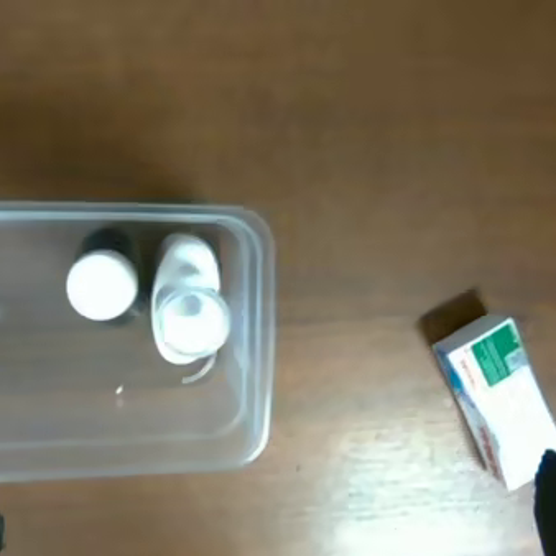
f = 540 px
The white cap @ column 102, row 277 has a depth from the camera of 23.5 cm.
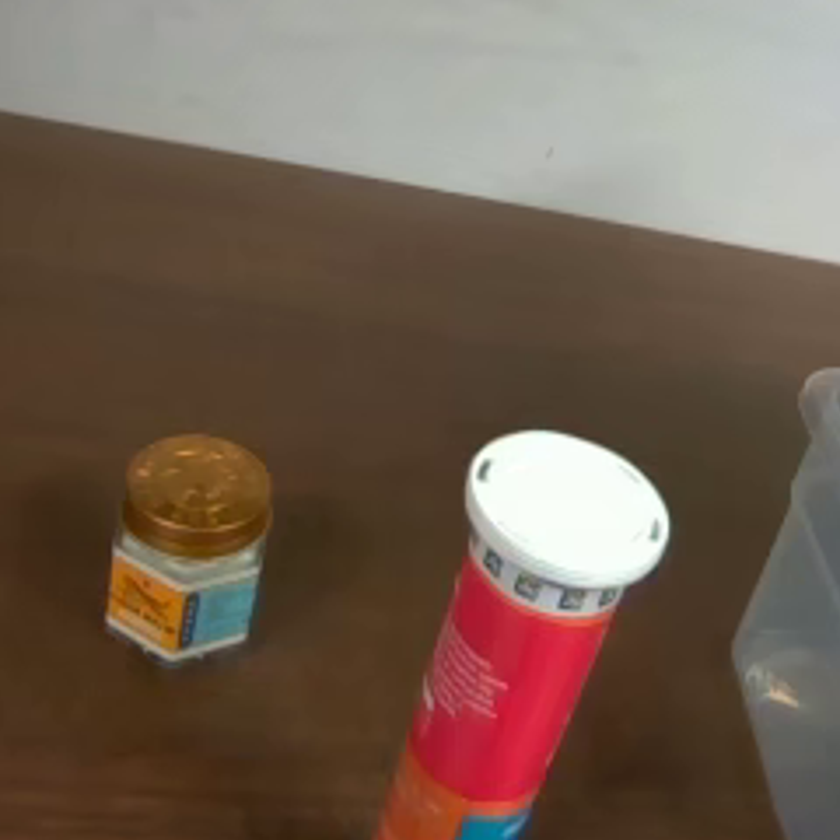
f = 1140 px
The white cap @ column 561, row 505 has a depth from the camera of 18.1 cm.
